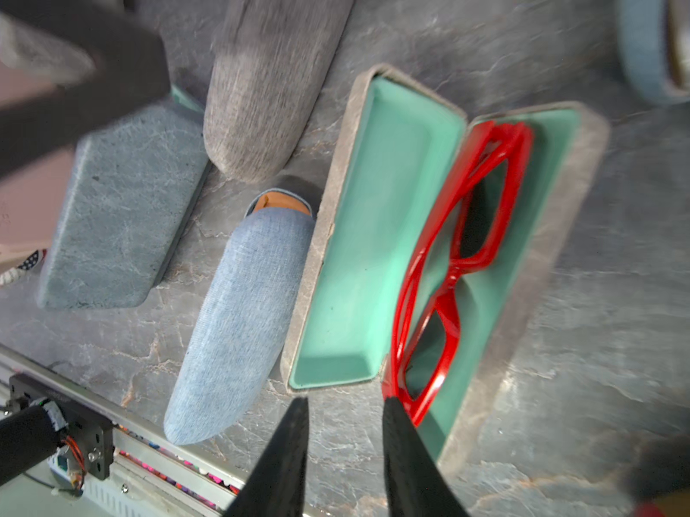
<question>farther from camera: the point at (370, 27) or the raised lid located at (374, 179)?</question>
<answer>the point at (370, 27)</answer>
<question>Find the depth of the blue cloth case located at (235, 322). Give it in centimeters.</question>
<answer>15.5 centimeters</answer>
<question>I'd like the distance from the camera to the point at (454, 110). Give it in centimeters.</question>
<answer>15.0 centimeters</answer>
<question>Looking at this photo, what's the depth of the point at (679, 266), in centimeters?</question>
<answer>14.2 centimeters</answer>
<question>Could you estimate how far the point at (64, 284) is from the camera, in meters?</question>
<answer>0.193 meters</answer>
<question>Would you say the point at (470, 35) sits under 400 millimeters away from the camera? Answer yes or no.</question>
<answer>yes</answer>
